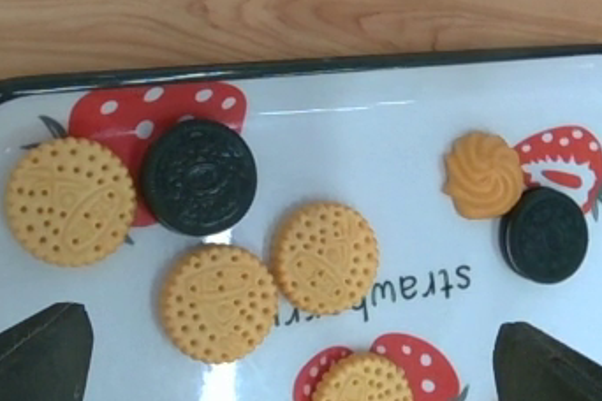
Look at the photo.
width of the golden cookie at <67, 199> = 1.8 in
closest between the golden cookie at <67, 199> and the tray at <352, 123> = the golden cookie
